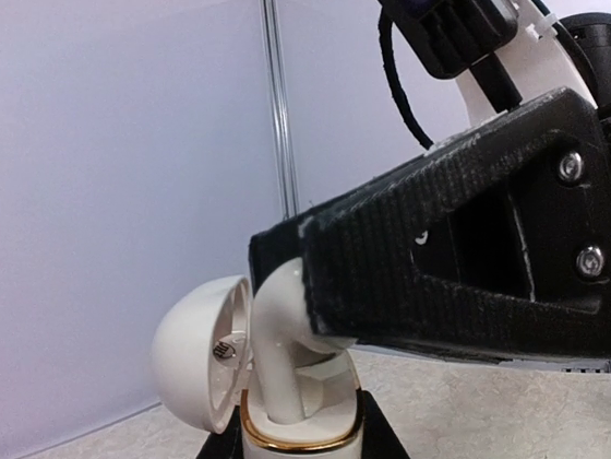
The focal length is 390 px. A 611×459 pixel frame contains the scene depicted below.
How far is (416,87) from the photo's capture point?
738 mm

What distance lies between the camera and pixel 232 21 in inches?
33.08

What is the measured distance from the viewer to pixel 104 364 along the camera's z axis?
586 millimetres

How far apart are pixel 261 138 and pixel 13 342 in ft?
2.284

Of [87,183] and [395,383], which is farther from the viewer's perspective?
[395,383]

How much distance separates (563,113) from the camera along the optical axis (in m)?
0.068

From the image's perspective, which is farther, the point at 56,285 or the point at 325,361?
the point at 56,285

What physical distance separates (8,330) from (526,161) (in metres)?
0.659

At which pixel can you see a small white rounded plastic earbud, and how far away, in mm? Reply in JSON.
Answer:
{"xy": [277, 320], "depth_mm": 61}

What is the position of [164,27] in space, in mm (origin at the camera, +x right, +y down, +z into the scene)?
(-293, -418, 690)

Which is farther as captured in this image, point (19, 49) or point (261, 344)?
point (19, 49)

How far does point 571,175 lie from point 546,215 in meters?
0.011

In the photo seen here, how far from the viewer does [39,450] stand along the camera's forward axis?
456 mm

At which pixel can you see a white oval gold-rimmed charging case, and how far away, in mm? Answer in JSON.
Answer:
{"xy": [300, 437], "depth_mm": 60}

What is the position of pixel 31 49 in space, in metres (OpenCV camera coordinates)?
(-0.458, -0.298, 0.480)

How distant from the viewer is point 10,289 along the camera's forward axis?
0.468 m

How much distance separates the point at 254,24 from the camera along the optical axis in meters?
0.900

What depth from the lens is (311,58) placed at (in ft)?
2.901
